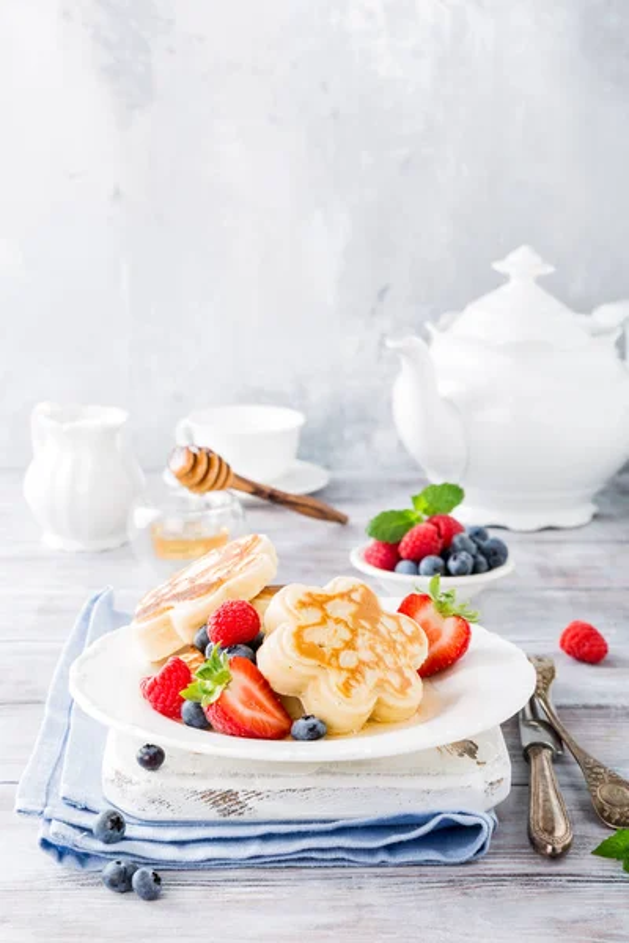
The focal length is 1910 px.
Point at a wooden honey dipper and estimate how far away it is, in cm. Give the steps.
Location: (222, 477)
Edge pixels: (170, 458), (348, 519)
Apparent size = sqrt((348 - 170)**2 + (519 - 458)**2) = 188 px
Physical size ~ 13.0 cm
Depth = focal length * physical size / apparent size = 1910 * 13.0 / 188 = 132.1 cm
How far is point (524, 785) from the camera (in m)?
0.94
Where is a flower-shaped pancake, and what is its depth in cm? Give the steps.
Location: (343, 654)
Edge pixels: (266, 612), (420, 697)
Apparent size = sqrt((420 - 266)**2 + (697 - 612)**2) = 176 px
Physical size ~ 8.4 cm
Depth = focal length * physical size / apparent size = 1910 * 8.4 / 176 = 91.2 cm
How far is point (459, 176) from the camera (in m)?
1.49
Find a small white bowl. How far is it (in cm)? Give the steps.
Location: (423, 582)
Edge pixels: (353, 565), (507, 576)
Apparent size = sqrt((507 - 353)**2 + (576 - 565)**2) = 154 px
Physical size ~ 9.3 cm
Depth = focal length * physical size / apparent size = 1910 * 9.3 / 154 = 115.3 cm
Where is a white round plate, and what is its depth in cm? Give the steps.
Location: (431, 728)
Edge pixels: (79, 703), (529, 697)
Apparent size = sqrt((529 - 79)**2 + (703 - 697)**2) = 450 px
Physical size ~ 21.7 cm
Depth = focal length * physical size / apparent size = 1910 * 21.7 / 450 = 92.1 cm
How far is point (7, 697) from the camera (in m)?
1.05
